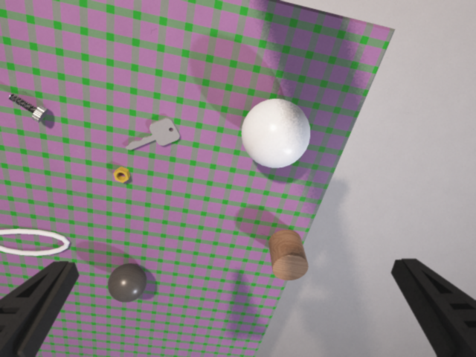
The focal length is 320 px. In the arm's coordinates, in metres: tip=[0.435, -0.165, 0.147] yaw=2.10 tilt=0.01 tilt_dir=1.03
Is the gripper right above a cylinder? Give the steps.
Cylinder: pixel (288, 255)
Where the gripper would land: (233, 91)
Gap right in the picture ≈ 0.055 m
Gap up in the picture ≈ -0.156 m
Picture right, in the arm's axes = (cos(yaw), sin(yaw)) = (cos(2.10), sin(2.10)) = (-0.505, 0.863)
Picture up, in the arm's axes = (-sin(yaw), cos(yaw)) = (-0.863, -0.505)
Move = gap right × picture right + gap up × picture up = 0.055 × (-0.505, 0.863) + (-0.156) × (-0.863, -0.505) = (0.107, 0.126) m
Goal = tip + move = (0.435, -0.165) + (0.107, 0.126) = (0.542, -0.039) m
Length of the move = √(0.107² + 0.126²) = 0.165 m
Lined up (within 0.02 m)? 0.165 ≥ 0.02, so no
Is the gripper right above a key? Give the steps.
Key: pixel (158, 134)
Where the gripper would land: (233, 91)
Gap right in the picture ≈ -0.068 m
Gap up in the picture ≈ -0.038 m
Picture right, in the arm's axes = (cos(yaw), sin(yaw)) = (cos(2.10), sin(2.10)) = (-0.505, 0.863)
Picture up, in the arm's axes = (-sin(yaw), cos(yaw)) = (-0.863, -0.505)
Move = gap right × picture right + gap up × picture up = -0.068 × (-0.505, 0.863) + (-0.038) × (-0.863, -0.505) = (0.067, -0.039) m
Goal = tip + move = (0.435, -0.165) + (0.067, -0.039) = (0.502, -0.204) m
Length of the move = √(0.067² + (-0.039)²) = 0.078 m
Lined up (within 0.02 m)? 0.078 ≥ 0.02, so no
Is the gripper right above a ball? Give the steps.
Ball: pixel (275, 133)
Where the gripper would land: (233, 91)
Gap right in the picture ≈ 0.031 m
Gap up in the picture ≈ -0.016 m
Picture right, in the arm's axes = (cos(yaw), sin(yaw)) = (cos(2.10), sin(2.10)) = (-0.505, 0.863)
Picture up, in the arm's axes = (-sin(yaw), cos(yaw)) = (-0.863, -0.505)
Move = gap right × picture right + gap up × picture up = 0.031 × (-0.505, 0.863) + (-0.016) × (-0.863, -0.505) = (-0.002, 0.035) m
Goal = tip + move = (0.435, -0.165) + (-0.002, 0.035) = (0.433, -0.130) m
Length of the move = √((-0.002)² + 0.035²) = 0.035 m
Lined up (within 0.02 m)? 0.035 ≥ 0.02, so no
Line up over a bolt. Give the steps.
Bolt: pixel (37, 111)
Where the gripper would land: (233, 91)
Gap right in the picture ≈ -0.166 m
Gap up in the picture ≈ -0.013 m
Picture right, in the arm's axes = (cos(yaw), sin(yaw)) = (cos(2.10), sin(2.10)) = (-0.505, 0.863)
Picture up, in the arm's axes = (-sin(yaw), cos(yaw)) = (-0.863, -0.505)
Move = gap right × picture right + gap up × picture up = -0.166 × (-0.505, 0.863) + (-0.013) × (-0.863, -0.505) = (0.095, -0.137) m
Goal = tip + move = (0.435, -0.165) + (0.095, -0.137) = (0.530, -0.302) m
Length of the move = √(0.095² + (-0.137)²) = 0.167 m
Already lined up (within 0.02 m)? 0.167 ≥ 0.02, so no
